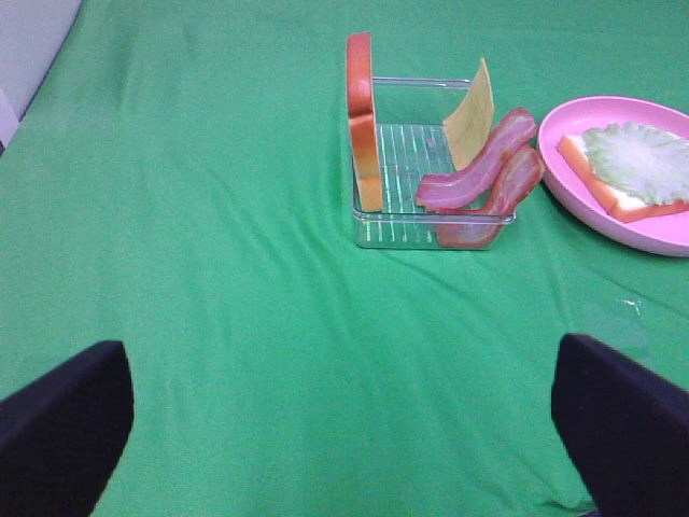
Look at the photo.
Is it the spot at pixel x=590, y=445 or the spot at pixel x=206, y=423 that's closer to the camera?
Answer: The spot at pixel x=590, y=445.
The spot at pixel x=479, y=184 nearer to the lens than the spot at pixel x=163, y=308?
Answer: No.
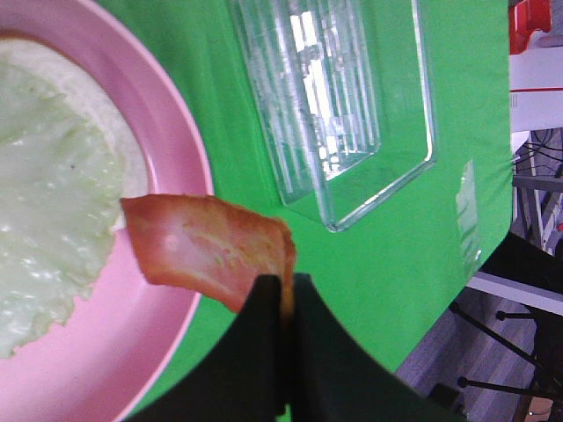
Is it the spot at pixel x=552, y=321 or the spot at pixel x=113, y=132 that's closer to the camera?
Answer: The spot at pixel x=113, y=132.
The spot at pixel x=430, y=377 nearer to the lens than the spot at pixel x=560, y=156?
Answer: Yes.
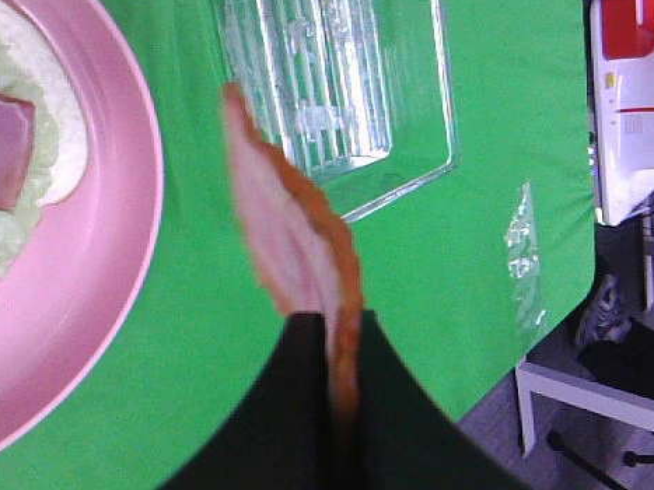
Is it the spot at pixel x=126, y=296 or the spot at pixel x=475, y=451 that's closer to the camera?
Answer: The spot at pixel x=475, y=451.
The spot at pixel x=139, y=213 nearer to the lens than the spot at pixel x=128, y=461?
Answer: Yes.
